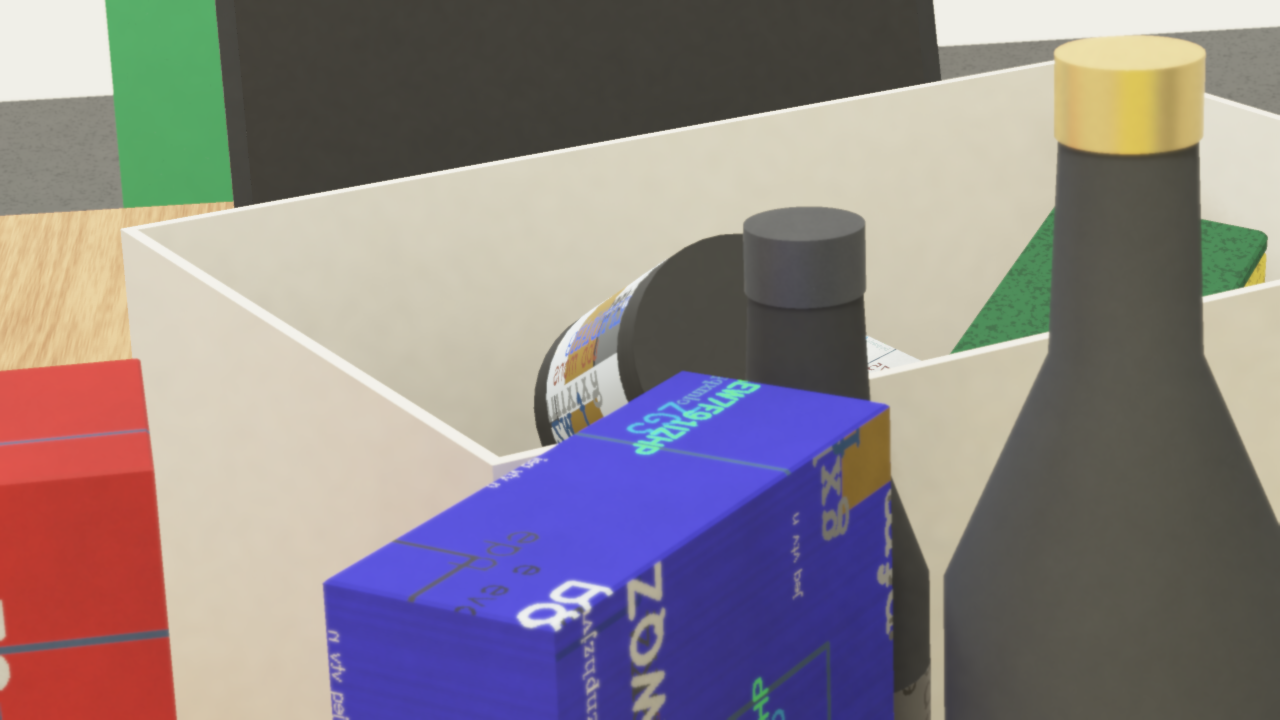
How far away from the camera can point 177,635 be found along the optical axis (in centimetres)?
105.1

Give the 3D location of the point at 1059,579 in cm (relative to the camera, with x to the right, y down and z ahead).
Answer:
(8.5, 4.5, 65.2)

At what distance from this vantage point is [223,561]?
1.00 meters

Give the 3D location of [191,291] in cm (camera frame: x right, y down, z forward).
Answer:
(-13.6, -2.1, 97.7)

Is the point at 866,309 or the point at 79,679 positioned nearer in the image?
the point at 79,679

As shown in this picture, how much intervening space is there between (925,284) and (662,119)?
417 millimetres

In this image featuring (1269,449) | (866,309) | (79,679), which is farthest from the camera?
(866,309)

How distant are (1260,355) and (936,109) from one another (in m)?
0.26

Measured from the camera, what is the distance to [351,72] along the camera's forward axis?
1.56m

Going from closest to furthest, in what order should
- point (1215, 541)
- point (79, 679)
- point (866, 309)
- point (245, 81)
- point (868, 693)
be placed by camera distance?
point (1215, 541) < point (79, 679) < point (868, 693) < point (866, 309) < point (245, 81)

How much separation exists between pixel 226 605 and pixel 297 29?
1.975 feet

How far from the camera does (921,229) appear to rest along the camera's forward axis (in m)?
1.18

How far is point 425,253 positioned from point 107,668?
15.57 inches

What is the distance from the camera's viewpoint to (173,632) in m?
1.05

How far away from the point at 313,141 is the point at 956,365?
0.73 m

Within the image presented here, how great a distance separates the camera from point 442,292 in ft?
3.56

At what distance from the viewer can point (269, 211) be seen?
1044 millimetres

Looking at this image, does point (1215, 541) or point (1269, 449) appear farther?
point (1269, 449)

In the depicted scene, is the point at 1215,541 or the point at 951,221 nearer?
the point at 1215,541

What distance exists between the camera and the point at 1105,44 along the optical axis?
652mm

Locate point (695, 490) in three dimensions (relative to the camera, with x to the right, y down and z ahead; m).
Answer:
(0.012, 0.028, 0.698)

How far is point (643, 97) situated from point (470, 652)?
956 millimetres

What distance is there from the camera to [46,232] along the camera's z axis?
1637mm
